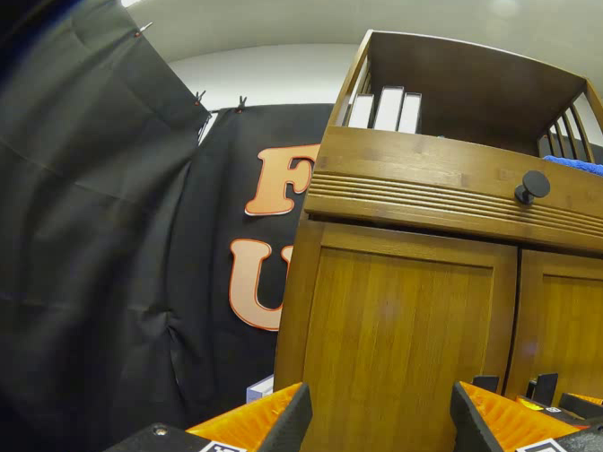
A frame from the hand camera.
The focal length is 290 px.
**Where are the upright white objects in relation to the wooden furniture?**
On its open top shelf

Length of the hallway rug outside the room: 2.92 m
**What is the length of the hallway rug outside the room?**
2.92 m

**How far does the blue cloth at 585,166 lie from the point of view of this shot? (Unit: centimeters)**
about 28.8cm

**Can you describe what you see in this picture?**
A wooden cabinet with a dark knob stands in front of black fabric with orange letters on it, and orange-and-black gripper fingers show at the bottom edge.

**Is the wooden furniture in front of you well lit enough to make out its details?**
Yes, it is lit well enough to see its grain and grooves clearly.

